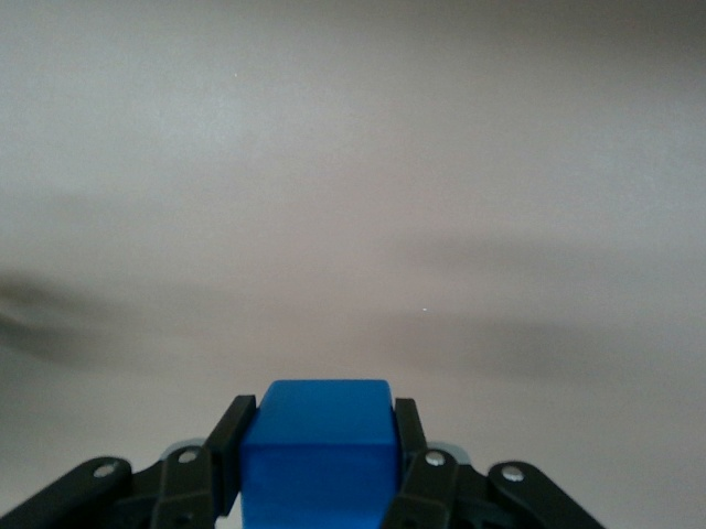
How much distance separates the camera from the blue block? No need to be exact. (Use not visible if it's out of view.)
around 13 cm
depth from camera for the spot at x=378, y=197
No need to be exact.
around 41 cm
